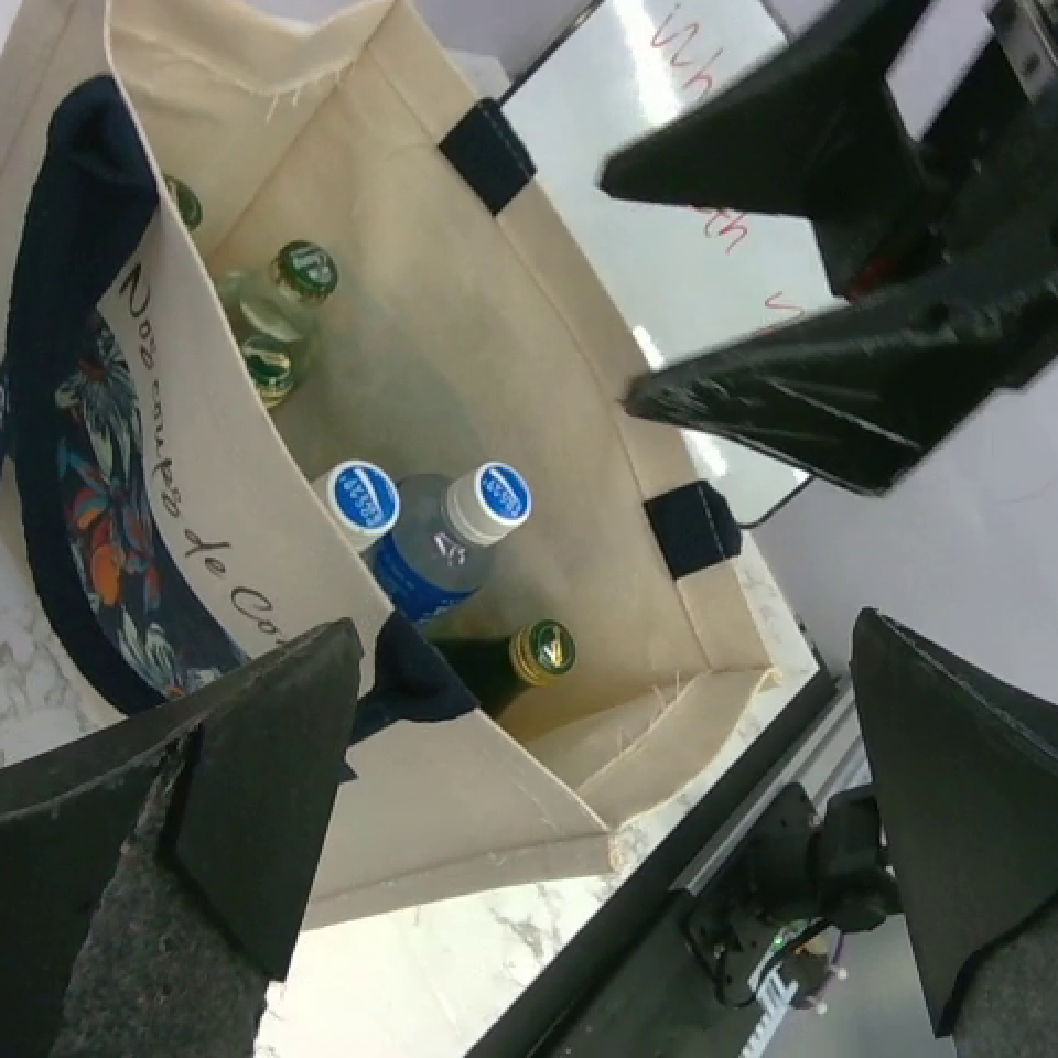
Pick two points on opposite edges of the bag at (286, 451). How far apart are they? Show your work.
True size ≈ 24.8 cm
Endpoints: (40, 594), (592, 275)
Size in pixels = √((592 - 40)² + (594 - 275)²) = 638 px
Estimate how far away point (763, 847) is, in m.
0.671
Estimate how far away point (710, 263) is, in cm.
72.1
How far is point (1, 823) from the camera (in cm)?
6.6
